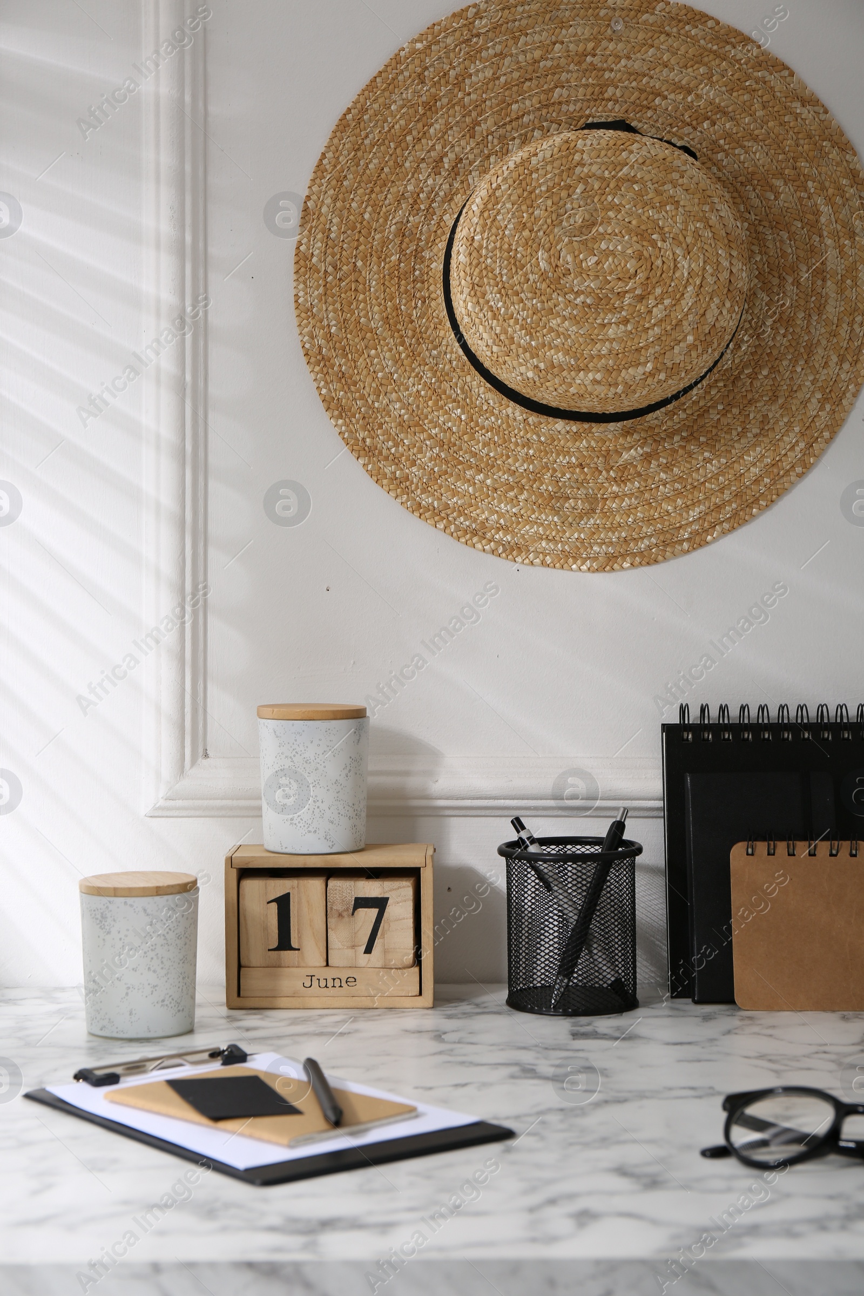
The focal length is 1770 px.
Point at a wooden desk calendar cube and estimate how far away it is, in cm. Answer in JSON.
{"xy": [345, 944], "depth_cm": 114.0}
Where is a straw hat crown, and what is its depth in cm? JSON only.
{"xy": [598, 272], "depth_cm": 115.7}
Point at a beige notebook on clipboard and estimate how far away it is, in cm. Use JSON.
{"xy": [271, 1126], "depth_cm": 87.7}
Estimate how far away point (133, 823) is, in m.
1.235
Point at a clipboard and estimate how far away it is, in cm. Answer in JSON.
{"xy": [303, 1160], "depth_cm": 84.7}
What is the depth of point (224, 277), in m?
1.245
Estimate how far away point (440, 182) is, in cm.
122.5
